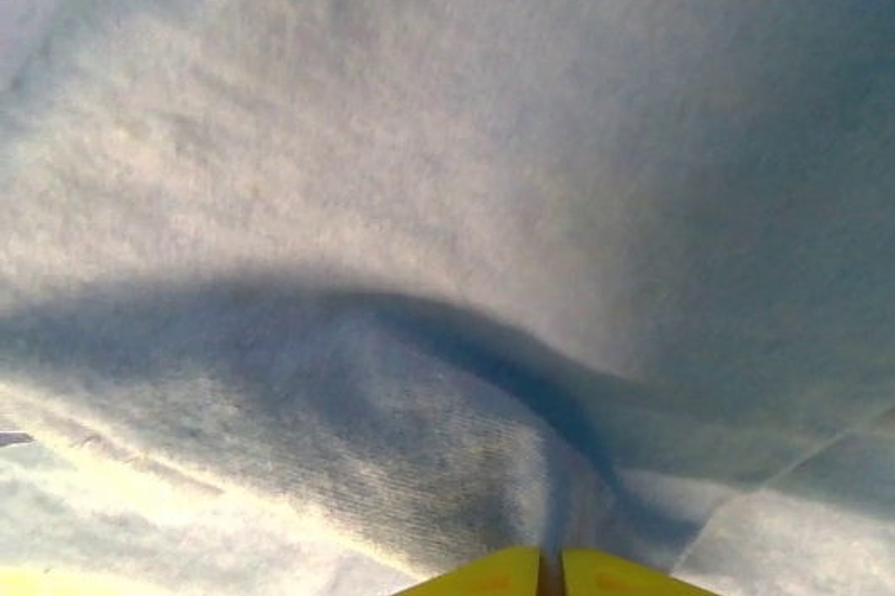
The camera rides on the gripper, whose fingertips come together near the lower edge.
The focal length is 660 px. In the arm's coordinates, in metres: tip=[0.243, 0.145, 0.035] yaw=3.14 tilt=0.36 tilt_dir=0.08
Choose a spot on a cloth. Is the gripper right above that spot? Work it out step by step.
Cloth: at (432, 246)
Going straight down, the gripper lands at: (572, 534)
Offset right in the image: about -0.023 m
Offset up in the image: about 0.041 m
Image right, in the arm's axes = (cos(yaw), sin(yaw)) = (cos(3.14), sin(3.14)) = (-1.000, 0.002)
Image up, in the arm's axes = (-sin(yaw), cos(yaw)) = (-0.002, -1.000)
Move = offset right * image right + offset up * image up = -0.023 * (-1.000, 0.002) + 0.041 * (-0.002, -1.000) = (0.023, -0.041) m
New position = tip + move = (0.243, 0.145) + (0.023, -0.041) = (0.266, 0.104) m
Distance to move = sqrt(0.023^2 + (-0.041)^2) = 0.047 m
Lined up (within 0.02 m)? 0.047 >= 0.02, so no
